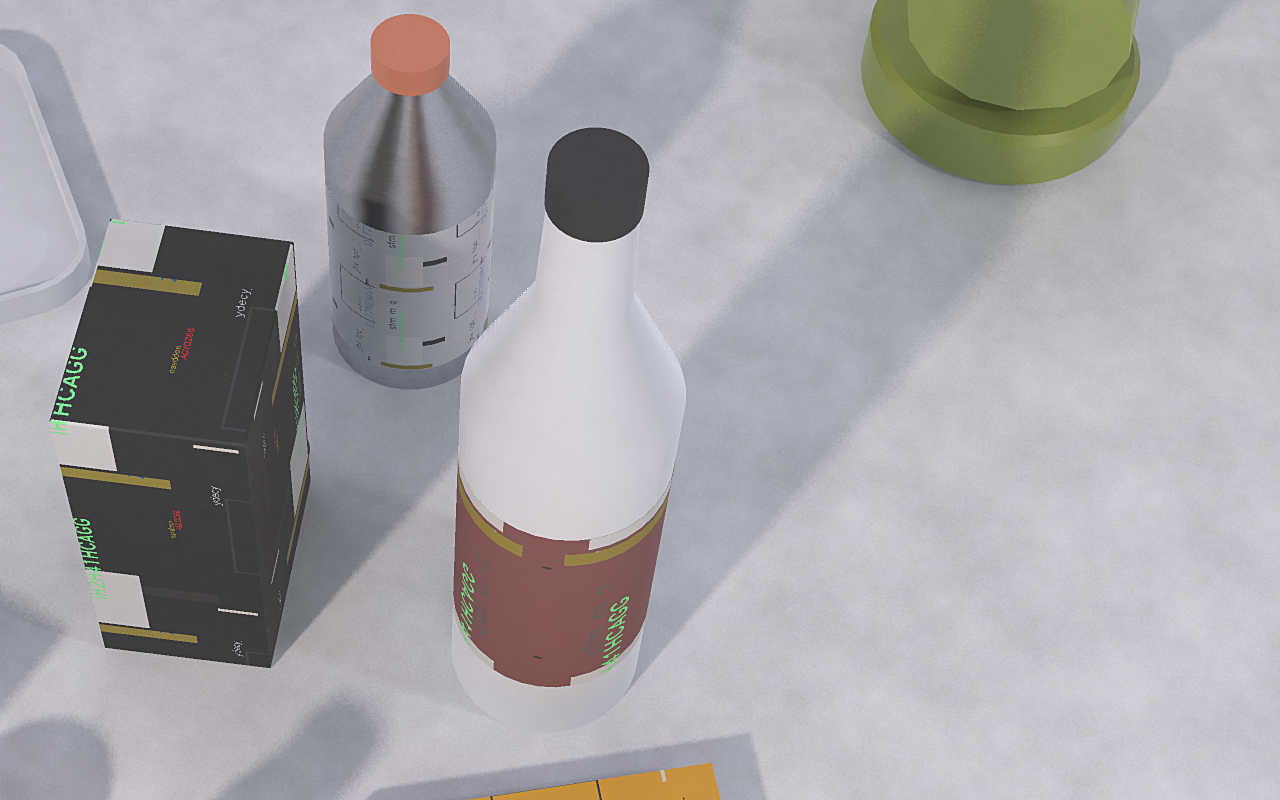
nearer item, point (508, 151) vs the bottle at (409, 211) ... the bottle at (409, 211)
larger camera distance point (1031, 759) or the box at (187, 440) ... point (1031, 759)
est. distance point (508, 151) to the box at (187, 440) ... 34 centimetres
